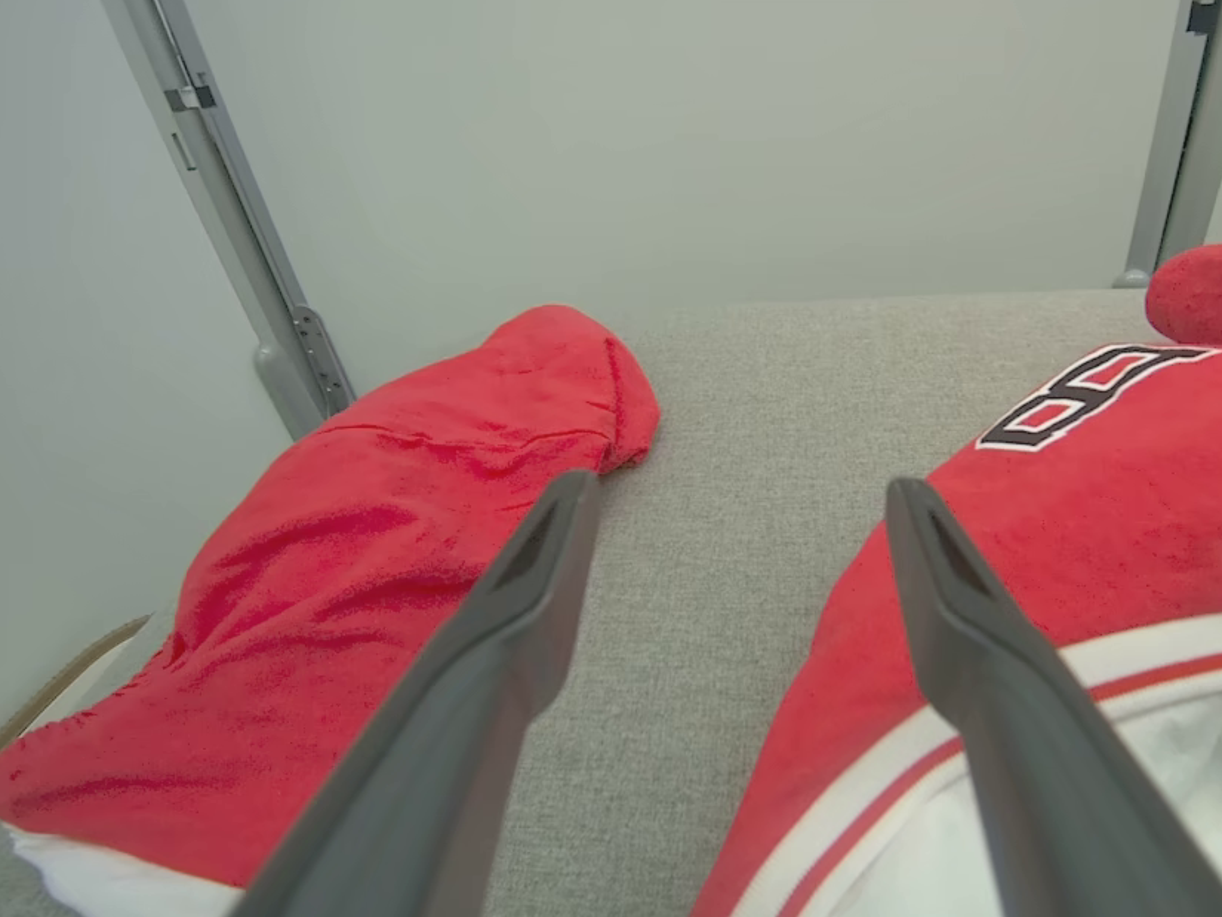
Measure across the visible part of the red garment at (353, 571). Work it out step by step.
Actual size ≈ 25.3 cm
Edges: (99, 844), (590, 319)
Size in pixels = √((590 - 99)² + (844 - 319)²) = 719 px
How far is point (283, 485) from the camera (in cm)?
24.1
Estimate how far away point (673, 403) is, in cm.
35.7
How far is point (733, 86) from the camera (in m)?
0.703
